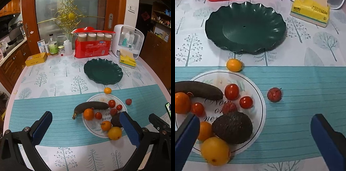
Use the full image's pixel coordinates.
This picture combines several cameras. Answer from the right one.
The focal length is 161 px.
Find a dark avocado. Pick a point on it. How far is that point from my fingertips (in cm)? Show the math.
Where the fingertips would meet: pixel (256, 115), depth ≈ 12.9 cm
Dark avocado: pixel (232, 127), depth ≈ 25.7 cm
Ahead = object depth − fingertip depth = 25.7 − 12.9 = 12.8 cm
Right of the fingertips ≈ -3.9 cm
Down from the fingertips ≈ 5.8 cm
Distance = √(ahead² + right² + down²) = √(12.8² + (-3.9)² + 5.8²) = 14.6 cm
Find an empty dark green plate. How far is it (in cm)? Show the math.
Pixel: (245, 29)
Edge pixels: (204, 26), (286, 29)
Size in the image = √((286 − 204)² + (29 − 26)²) = 82 px
True size ≈ 24.0 cm
Depth = focal length × true size / size in the image = 161 × 24.0 / 82 = 47.1 cm
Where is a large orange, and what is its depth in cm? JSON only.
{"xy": [215, 151], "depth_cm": 23.5}
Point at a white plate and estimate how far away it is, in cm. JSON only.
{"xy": [258, 101], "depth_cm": 34.5}
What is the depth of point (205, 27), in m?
0.440
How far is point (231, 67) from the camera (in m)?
0.370
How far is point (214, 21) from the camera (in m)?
0.474
